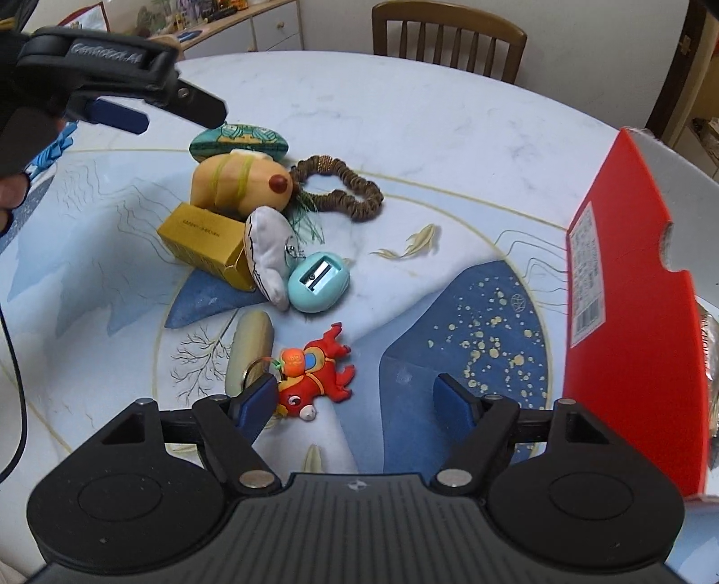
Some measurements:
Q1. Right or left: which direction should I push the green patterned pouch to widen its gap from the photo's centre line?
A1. left

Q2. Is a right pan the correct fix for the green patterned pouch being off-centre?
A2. no

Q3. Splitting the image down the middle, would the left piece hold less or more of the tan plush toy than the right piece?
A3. more

